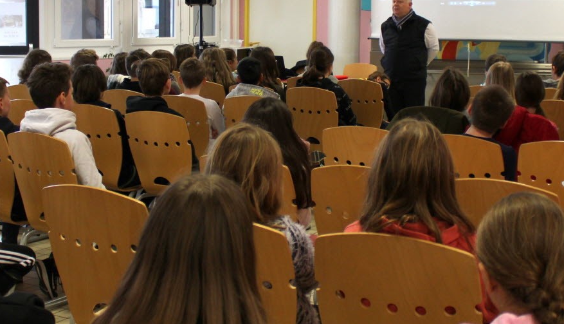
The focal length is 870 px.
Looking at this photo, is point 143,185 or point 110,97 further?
point 110,97

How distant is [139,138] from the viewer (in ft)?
15.9

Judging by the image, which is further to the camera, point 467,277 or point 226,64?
point 226,64

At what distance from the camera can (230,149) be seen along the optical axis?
2.36 meters

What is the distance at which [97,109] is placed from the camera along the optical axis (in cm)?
490

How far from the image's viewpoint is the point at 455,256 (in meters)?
1.99

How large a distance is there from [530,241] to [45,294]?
10.5 feet

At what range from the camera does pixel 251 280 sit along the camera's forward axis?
1.43 m

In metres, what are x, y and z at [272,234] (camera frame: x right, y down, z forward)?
(-0.02, 0.18, 2.20)

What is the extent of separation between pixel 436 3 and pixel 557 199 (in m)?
8.10

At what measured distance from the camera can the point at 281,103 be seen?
351cm

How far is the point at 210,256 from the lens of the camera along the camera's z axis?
4.48 feet

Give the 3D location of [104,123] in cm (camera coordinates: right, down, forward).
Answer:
(-101, -22, 490)

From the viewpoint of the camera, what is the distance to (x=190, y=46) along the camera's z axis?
26.7ft

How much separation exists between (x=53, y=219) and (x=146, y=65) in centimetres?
267

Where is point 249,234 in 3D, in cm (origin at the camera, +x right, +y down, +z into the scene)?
(-5, 12, 143)

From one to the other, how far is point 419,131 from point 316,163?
4.36 meters

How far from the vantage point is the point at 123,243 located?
255cm

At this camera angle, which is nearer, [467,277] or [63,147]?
[467,277]

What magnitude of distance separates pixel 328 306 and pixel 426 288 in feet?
0.96

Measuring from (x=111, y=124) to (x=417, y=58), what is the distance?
12.9ft

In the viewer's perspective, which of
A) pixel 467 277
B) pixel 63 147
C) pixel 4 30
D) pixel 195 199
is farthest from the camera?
pixel 4 30

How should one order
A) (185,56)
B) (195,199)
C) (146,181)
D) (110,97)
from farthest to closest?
(185,56)
(110,97)
(146,181)
(195,199)
